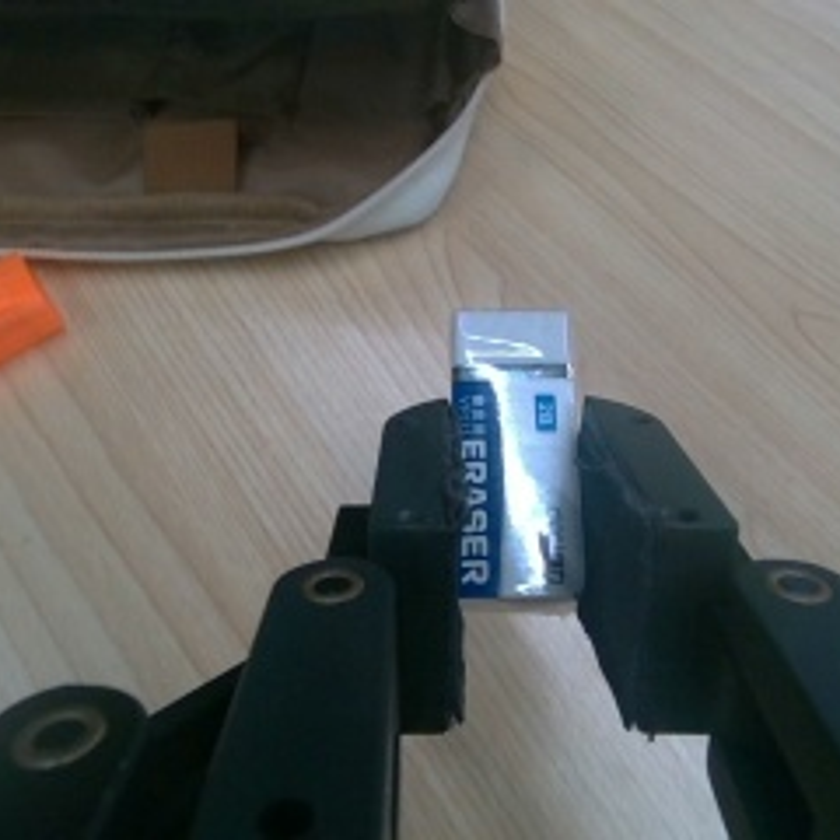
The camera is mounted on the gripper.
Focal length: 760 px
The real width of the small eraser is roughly 13 mm.
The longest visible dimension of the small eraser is 35 mm.
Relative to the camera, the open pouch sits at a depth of 218 mm.
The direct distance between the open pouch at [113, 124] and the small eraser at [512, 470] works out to 189 mm.
